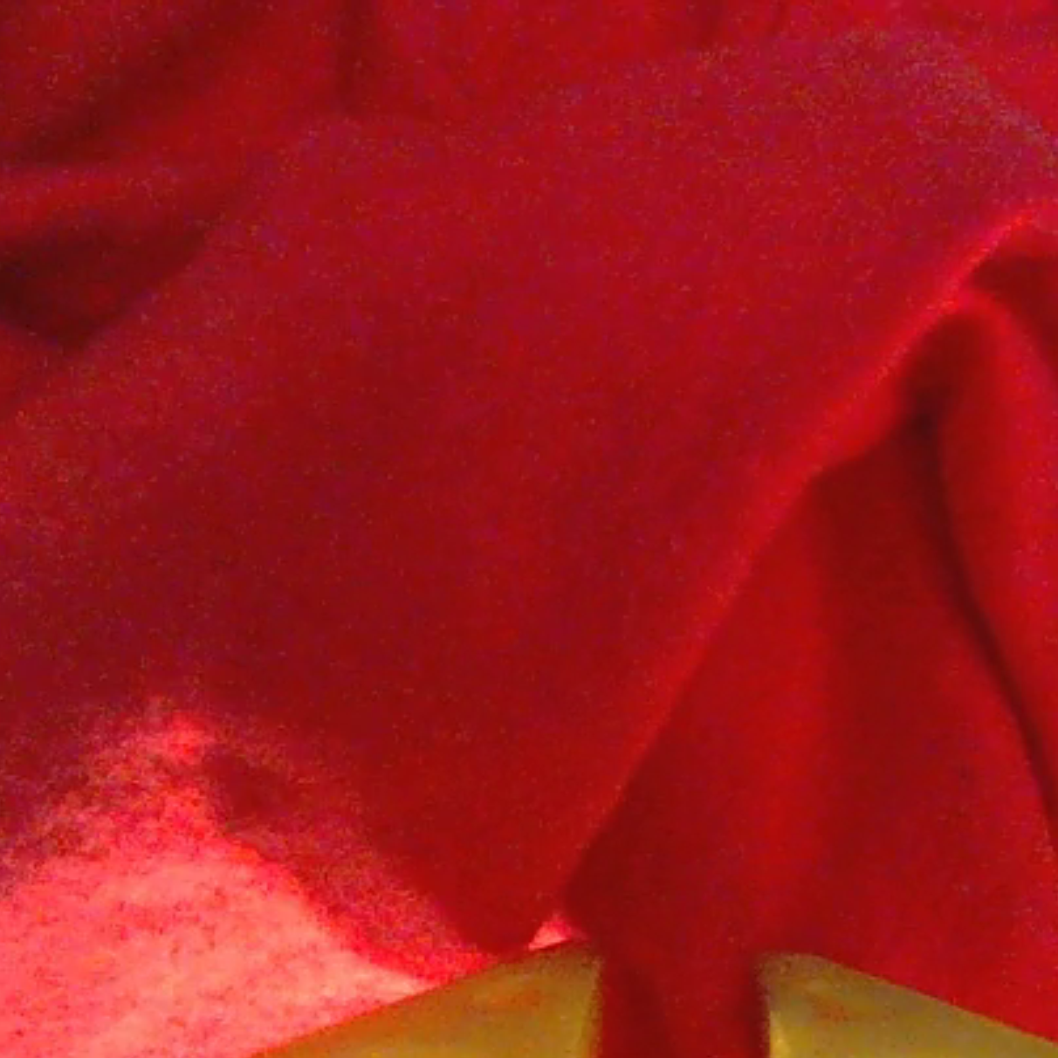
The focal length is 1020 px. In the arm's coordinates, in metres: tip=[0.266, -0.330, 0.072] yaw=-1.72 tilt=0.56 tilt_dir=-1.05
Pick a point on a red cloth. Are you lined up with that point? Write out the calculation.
Red cloth: at (674, 433)
Where the gripper would land: (678, 1001)
Error right in the image ≈ 0.002 m
Error up in the image ≈ 0.051 m
Image right, in the arm's axes = (cos(yaw), sin(yaw)) = (cos(-1.72), sin(-1.72)) = (-0.149, -0.989)
Image up, in the arm's axes = (-sin(yaw), cos(yaw)) = (0.989, -0.149)
Move = error right * image right + error up * image up = 0.002 * (-0.149, -0.989) + 0.051 * (0.989, -0.149) = (0.050, -0.010) m
Goal = tip + move = (0.266, -0.330) + (0.050, -0.010) = (0.316, -0.340) m
Distance to move = sqrt(0.050^2 + (-0.010)^2) = 0.051 m
Lined up (within 0.02 m)? 0.051 >= 0.02, so no
